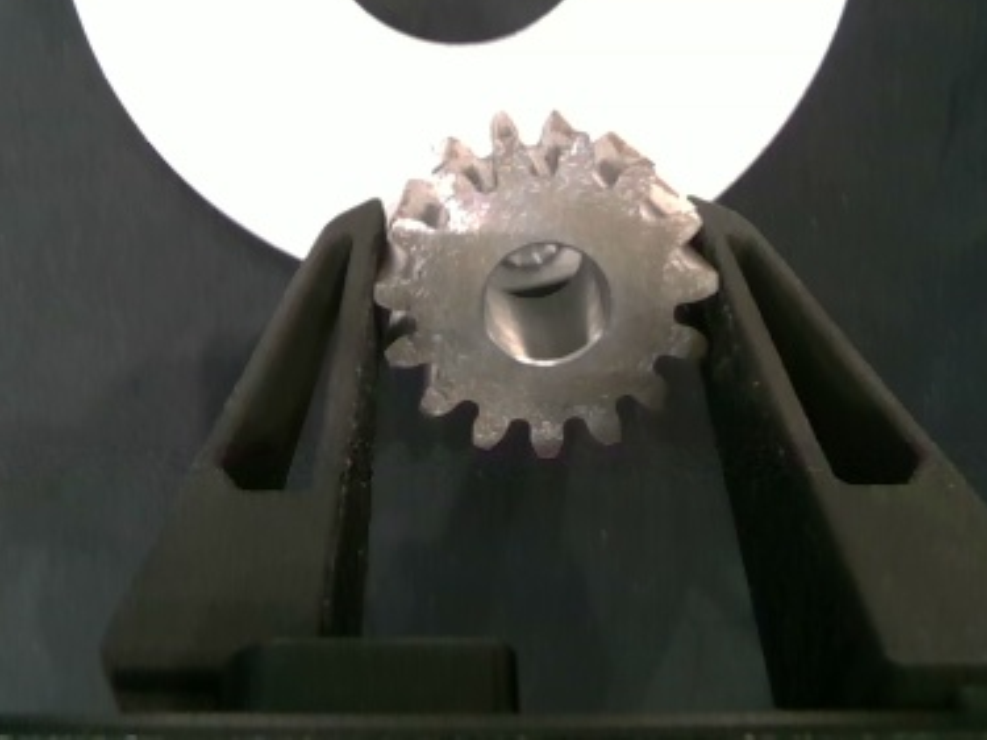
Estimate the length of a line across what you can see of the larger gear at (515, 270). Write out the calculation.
Actual span ~ 3.9 cm
Opposite edges: (406, 188), (665, 382)
Span in the image = sqrt((665 - 406)**2 + (382 - 188)**2) = 324 px
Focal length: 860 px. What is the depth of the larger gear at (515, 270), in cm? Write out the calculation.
Distance from the camera = focal length * actual span / span in the image = 860 * 3.9 / 324 = 10.4 cm
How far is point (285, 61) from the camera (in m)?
0.148
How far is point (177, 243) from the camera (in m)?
0.162
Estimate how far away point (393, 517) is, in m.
0.171
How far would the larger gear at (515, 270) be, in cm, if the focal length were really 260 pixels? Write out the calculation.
Distance from the camera = focal length * actual span / span in the image = 260 * 3.9 / 324 = 3.1 cm
